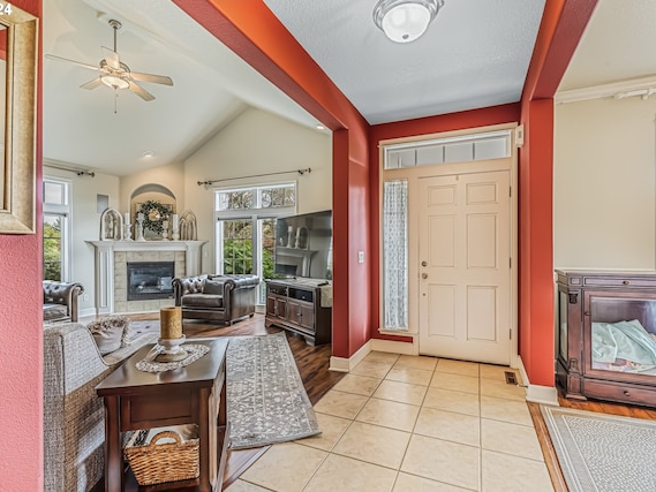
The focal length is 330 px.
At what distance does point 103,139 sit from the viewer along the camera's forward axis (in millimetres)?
5415

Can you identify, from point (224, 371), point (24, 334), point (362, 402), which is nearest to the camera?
point (24, 334)

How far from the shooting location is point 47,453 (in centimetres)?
141

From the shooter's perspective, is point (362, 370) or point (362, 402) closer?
point (362, 402)

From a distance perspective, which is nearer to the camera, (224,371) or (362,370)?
(224,371)

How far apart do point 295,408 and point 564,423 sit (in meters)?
1.92

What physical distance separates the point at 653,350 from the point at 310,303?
3.25 meters

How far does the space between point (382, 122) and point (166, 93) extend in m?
3.28

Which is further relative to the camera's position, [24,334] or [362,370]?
[362,370]

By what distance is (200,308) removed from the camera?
17.3 ft

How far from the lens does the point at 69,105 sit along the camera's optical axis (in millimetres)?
4481

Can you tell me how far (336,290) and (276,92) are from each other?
8.03ft

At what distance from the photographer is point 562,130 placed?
3.16m

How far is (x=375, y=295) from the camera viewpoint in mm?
3878

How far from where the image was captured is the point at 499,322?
341 centimetres

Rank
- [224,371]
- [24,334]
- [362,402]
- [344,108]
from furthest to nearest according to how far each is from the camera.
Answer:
[344,108] > [362,402] > [224,371] > [24,334]

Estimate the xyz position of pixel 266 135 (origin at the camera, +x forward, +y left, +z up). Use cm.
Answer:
(592, 110, 199)

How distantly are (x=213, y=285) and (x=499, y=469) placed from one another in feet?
15.2

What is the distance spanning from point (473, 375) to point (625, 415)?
1.10 metres

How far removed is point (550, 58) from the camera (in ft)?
6.63

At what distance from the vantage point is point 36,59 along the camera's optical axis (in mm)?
1038

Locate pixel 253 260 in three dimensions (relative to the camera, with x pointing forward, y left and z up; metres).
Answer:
(6.27, 1.43, -0.28)

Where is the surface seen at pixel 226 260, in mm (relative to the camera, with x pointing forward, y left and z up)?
(6635, 2044, -301)
